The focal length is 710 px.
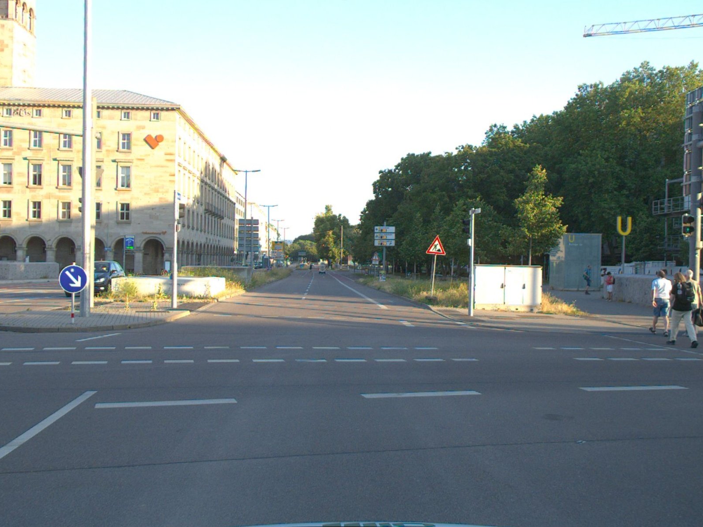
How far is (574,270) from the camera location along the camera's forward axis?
54023 mm

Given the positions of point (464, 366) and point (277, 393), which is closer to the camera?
point (277, 393)

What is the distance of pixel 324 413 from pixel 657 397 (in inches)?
173

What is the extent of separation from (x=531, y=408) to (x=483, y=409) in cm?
56

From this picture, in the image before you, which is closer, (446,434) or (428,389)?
(446,434)

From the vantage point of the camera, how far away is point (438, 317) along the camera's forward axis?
82.4ft

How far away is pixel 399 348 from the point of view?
1475 centimetres

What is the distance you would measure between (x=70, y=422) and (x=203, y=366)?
407 centimetres

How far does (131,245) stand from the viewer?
7602cm

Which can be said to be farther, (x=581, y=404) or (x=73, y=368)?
(x=73, y=368)

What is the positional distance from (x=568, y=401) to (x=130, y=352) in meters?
7.83

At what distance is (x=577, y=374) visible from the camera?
11039 millimetres

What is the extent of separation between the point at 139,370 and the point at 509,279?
66.2 ft

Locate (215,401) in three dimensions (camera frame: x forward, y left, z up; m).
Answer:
(8.32, 1.60, -1.55)

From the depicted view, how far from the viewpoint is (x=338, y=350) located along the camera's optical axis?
45.8 ft

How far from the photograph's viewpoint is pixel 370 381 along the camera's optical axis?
1001 cm

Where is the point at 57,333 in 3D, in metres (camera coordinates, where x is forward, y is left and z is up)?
(15.33, 6.39, -1.44)

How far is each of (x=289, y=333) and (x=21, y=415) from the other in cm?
1015

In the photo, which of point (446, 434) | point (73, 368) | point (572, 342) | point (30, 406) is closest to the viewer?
point (446, 434)

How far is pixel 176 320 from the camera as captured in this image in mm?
18743

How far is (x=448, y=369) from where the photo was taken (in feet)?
38.1

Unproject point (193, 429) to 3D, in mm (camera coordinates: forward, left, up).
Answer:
(6979, 1556, -1561)

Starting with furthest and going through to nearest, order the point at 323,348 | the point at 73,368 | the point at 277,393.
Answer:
the point at 323,348
the point at 73,368
the point at 277,393
